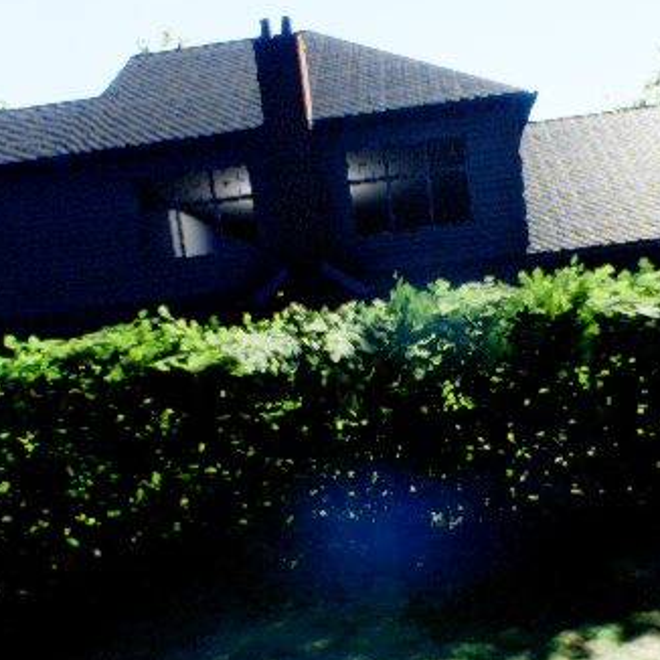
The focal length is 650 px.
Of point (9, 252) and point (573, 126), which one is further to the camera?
point (573, 126)

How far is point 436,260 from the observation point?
15128 millimetres

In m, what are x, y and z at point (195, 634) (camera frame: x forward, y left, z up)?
(4.72, 0.98, -2.27)

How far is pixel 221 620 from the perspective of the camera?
486 cm

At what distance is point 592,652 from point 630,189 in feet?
48.3

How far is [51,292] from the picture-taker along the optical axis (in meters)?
16.7

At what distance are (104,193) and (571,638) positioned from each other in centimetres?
1531

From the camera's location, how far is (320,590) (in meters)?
5.14

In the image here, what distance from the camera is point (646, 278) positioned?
5.19m

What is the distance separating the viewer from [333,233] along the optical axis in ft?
51.1

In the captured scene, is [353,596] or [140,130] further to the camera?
[140,130]

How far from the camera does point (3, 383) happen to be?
615 centimetres

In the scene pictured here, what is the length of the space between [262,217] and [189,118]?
3.18 metres

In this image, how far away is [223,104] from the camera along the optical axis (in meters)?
17.2

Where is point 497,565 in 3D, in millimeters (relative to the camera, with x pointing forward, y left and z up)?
(5086, -1402, -1970)

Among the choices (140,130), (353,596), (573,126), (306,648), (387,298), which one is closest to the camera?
(306,648)

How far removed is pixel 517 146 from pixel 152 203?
1104 cm

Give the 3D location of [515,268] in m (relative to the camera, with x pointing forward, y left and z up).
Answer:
(14.79, -4.33, 1.39)

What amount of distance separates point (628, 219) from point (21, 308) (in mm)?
14625

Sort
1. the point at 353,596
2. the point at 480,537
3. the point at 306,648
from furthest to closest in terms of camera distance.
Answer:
the point at 480,537 → the point at 353,596 → the point at 306,648

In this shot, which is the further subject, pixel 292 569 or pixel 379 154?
pixel 379 154

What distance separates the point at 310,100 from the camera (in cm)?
1643

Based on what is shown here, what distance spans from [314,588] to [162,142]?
42.9ft
